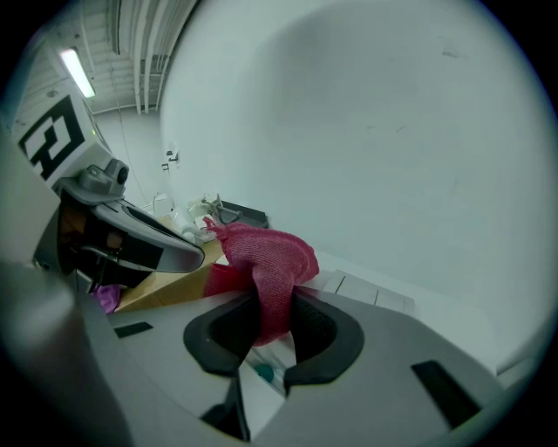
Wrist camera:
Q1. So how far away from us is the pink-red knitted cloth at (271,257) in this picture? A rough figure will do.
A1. 9 cm

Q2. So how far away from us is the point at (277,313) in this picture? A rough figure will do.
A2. 8 cm

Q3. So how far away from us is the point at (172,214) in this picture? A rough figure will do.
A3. 52 cm

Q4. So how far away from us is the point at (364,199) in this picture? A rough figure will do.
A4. 20 cm

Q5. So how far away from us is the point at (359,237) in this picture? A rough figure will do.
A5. 23 cm

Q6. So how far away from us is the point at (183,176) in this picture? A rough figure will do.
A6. 100 cm

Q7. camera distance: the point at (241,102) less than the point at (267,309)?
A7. no

